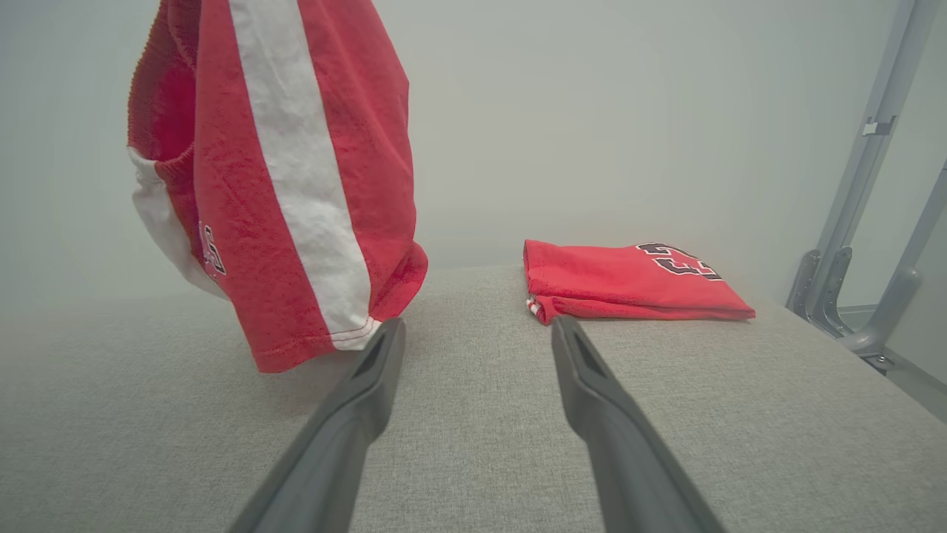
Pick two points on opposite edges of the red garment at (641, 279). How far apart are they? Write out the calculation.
Actual size ≈ 20.3 cm
Edge pixels: (526, 282), (720, 277)
Apparent size = √((720 - 526)² + (282 - 277)²) = 194 px
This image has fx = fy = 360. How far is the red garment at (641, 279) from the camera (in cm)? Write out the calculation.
Depth = focal length × actual size / apparent size = 360 × 20.3 / 194 = 37.7 cm
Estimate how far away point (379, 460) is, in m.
0.222
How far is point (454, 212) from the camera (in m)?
0.737
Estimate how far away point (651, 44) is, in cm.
59.3
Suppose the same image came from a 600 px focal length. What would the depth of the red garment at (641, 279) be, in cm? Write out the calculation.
Depth = focal length × actual size / apparent size = 600 × 20.3 / 194 = 62.8 cm
